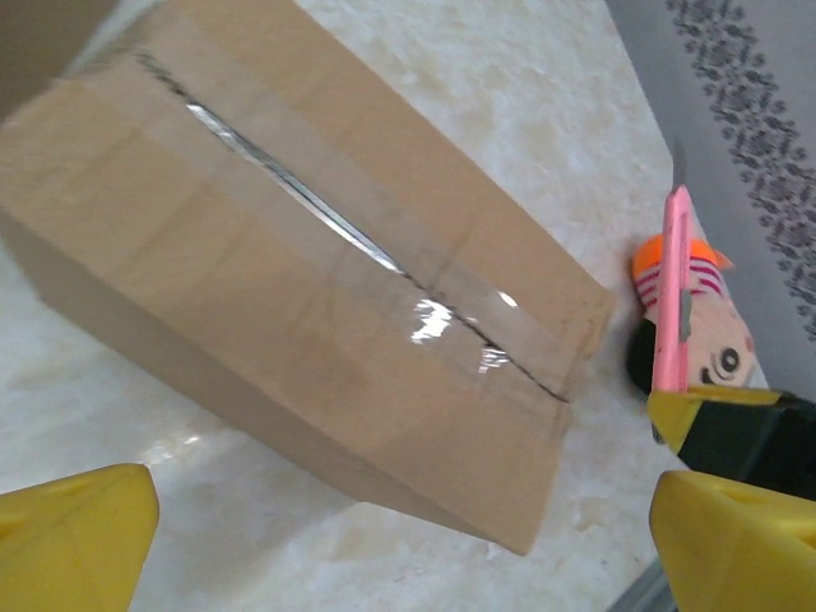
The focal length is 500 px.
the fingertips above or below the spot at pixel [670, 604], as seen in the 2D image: above
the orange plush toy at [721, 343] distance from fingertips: 43.8 centimeters
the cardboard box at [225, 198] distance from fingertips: 12.2 centimeters
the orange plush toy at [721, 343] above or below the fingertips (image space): above
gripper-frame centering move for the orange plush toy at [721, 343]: right 27.6 centimeters, down 14.4 centimeters
